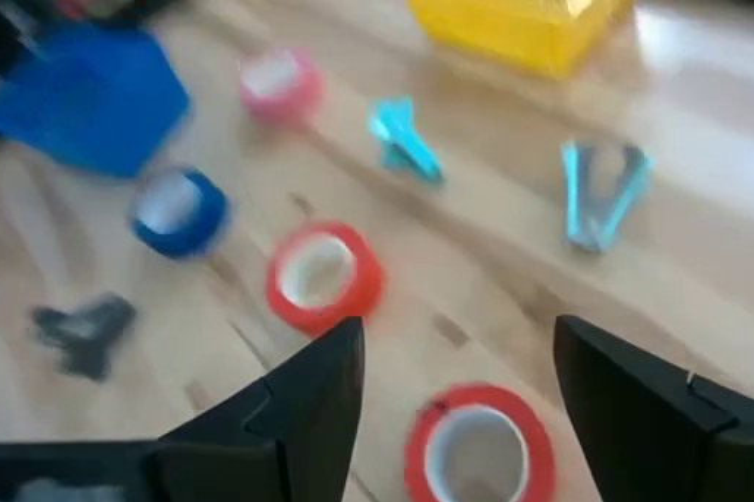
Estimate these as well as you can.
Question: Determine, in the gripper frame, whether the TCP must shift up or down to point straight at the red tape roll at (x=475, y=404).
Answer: You'd move down.

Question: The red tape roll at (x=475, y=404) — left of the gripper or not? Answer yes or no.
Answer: No

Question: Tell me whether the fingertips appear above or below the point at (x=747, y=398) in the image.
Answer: In the image, the fingertips are above the point at (x=747, y=398).

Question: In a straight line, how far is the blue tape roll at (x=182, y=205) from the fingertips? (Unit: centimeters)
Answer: Looks like 28.1 centimeters.

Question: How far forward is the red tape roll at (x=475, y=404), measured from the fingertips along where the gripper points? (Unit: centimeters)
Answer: About 8.8 centimeters, forward only.

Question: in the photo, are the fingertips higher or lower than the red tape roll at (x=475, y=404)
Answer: In the photo, the fingertips appear higher than the red tape roll at (x=475, y=404).

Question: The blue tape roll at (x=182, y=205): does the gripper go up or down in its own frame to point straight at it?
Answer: Move the gripper down.

